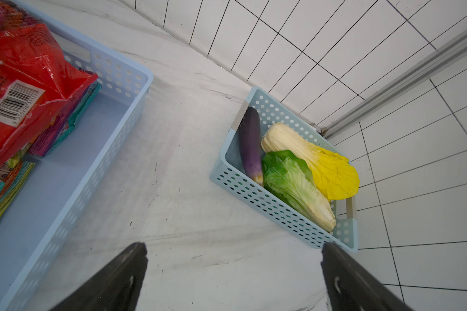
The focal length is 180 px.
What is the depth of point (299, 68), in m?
0.501
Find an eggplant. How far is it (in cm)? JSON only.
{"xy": [249, 130], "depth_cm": 37.4}
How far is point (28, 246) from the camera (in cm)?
20.2
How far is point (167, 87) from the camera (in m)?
0.387
